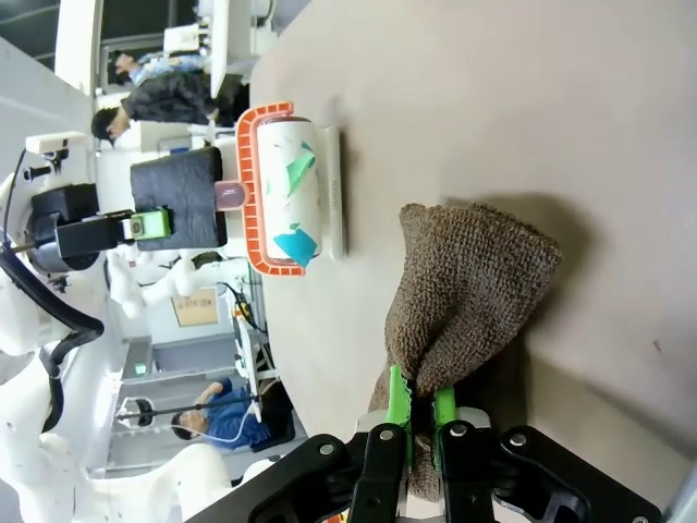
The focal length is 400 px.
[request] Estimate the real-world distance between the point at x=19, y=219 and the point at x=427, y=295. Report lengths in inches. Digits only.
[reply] 14.8
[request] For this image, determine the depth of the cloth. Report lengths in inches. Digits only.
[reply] 4.7
